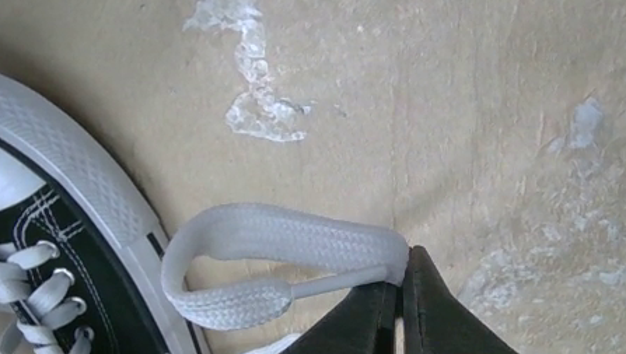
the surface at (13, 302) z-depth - 0.273 m
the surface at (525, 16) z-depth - 0.166 m
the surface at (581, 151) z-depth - 0.173 m
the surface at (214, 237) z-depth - 0.143 m
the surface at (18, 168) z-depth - 0.250 m
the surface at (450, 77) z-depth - 0.184 m
